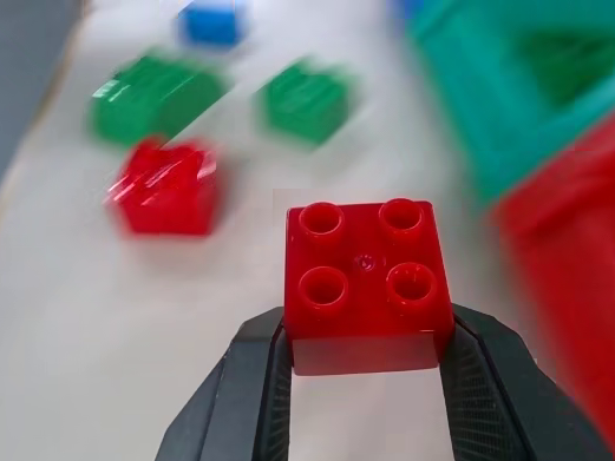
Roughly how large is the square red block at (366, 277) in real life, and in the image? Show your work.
Actual size ≈ 3.5 cm
Endpoints: (363, 204), (371, 372)
Apparent size = √((371 - 363)² + (372 - 204)²) = 168 px
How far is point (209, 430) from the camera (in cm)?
6.2
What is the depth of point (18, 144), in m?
0.22
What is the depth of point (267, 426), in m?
0.06
